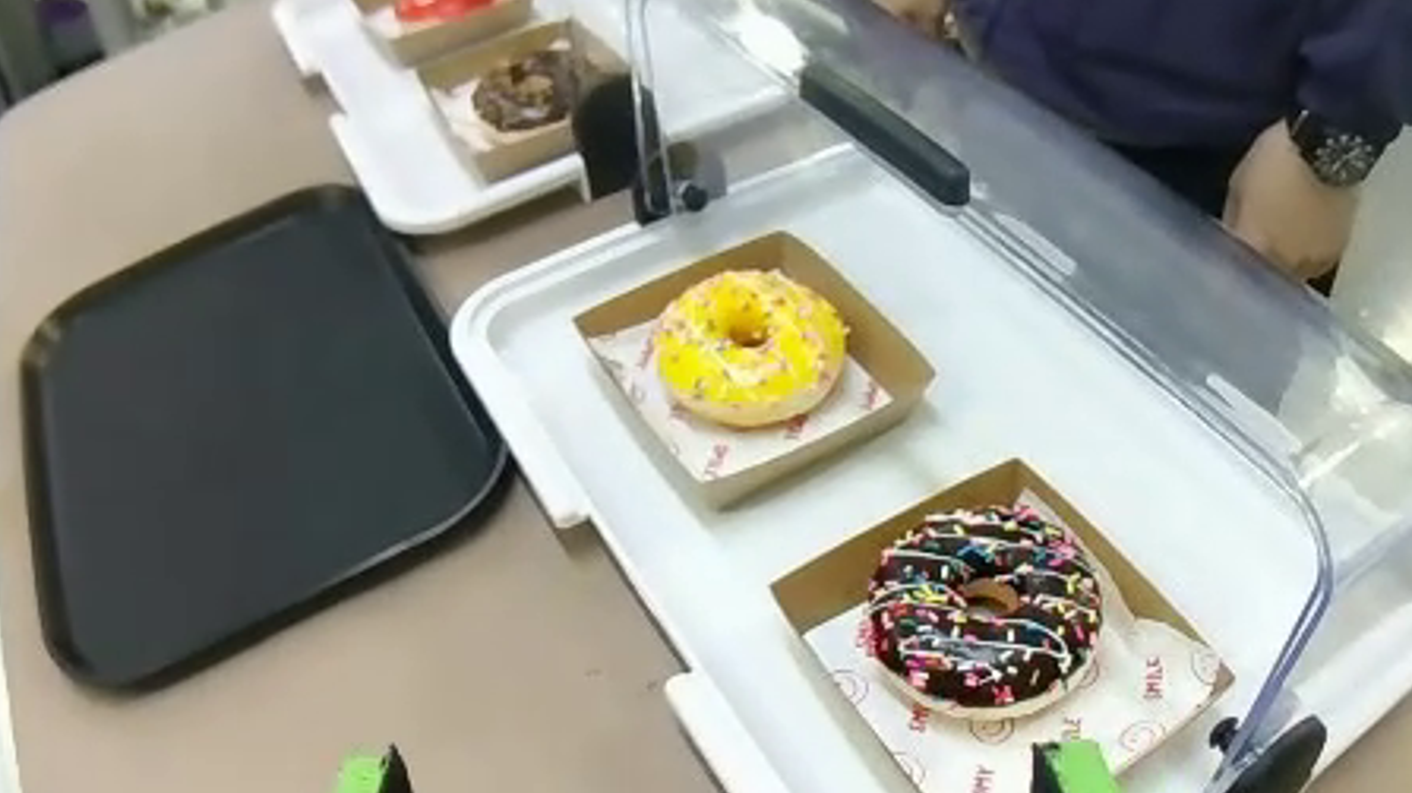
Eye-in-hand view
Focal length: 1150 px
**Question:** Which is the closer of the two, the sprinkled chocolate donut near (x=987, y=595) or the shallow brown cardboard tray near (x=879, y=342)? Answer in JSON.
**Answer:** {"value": "sprinkled chocolate donut"}

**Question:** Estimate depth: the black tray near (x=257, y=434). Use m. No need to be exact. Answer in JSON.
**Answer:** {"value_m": 0.59}

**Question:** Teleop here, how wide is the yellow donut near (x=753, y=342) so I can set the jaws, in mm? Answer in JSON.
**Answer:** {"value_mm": 90}

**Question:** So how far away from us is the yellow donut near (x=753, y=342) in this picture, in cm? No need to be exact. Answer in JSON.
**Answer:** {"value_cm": 58}

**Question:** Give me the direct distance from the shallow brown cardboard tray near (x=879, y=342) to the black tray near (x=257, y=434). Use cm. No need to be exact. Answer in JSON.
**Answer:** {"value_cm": 34}

